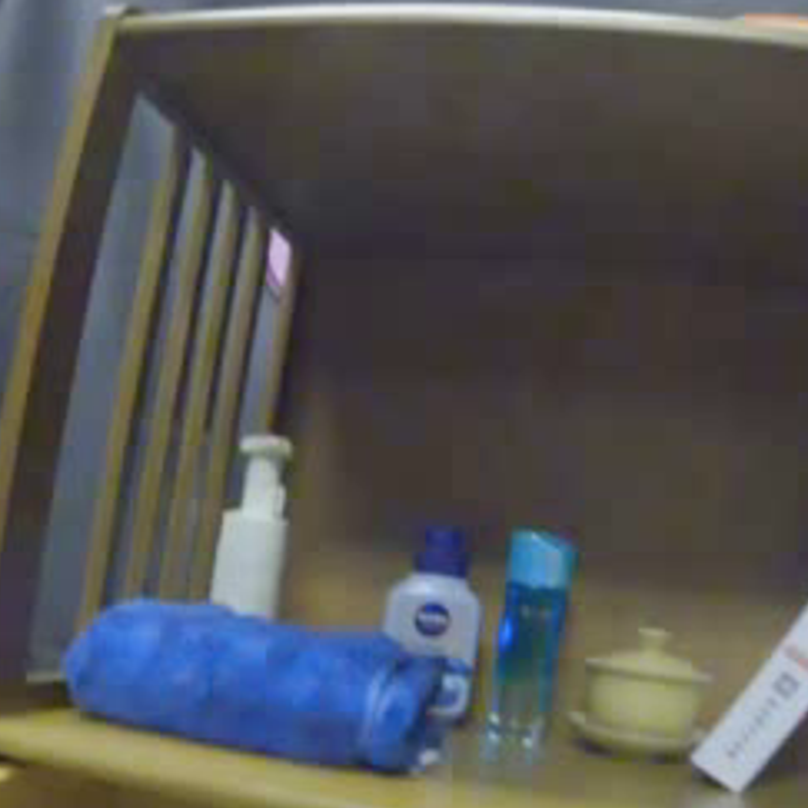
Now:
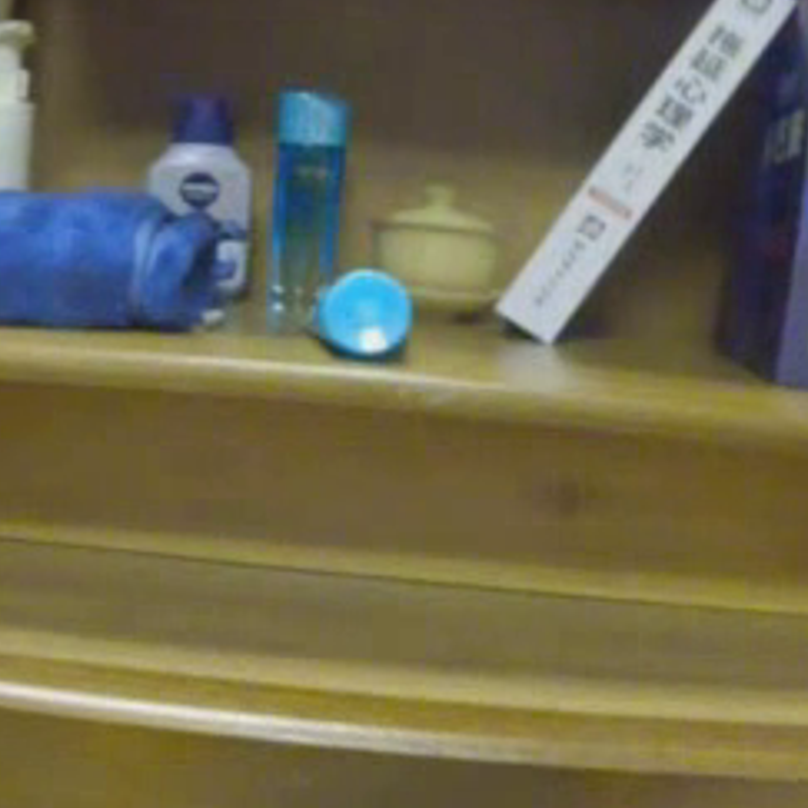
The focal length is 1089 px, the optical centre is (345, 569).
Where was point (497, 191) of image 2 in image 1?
[705, 632]
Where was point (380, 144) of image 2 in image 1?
[601, 583]
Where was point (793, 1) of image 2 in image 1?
out of view
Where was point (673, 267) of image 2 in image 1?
out of view
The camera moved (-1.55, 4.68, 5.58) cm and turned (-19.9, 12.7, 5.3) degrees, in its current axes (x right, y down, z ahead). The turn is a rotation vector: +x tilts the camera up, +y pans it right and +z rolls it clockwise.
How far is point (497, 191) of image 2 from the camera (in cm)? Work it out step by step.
Same point in image 1: (705, 632)
Lens distortion: too large to triangulate
Depth by eye ~ 64.4 cm
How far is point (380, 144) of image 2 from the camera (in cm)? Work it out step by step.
Same point in image 1: (601, 583)
Lens distortion: too large to triangulate
Depth by eye ~ 63.6 cm
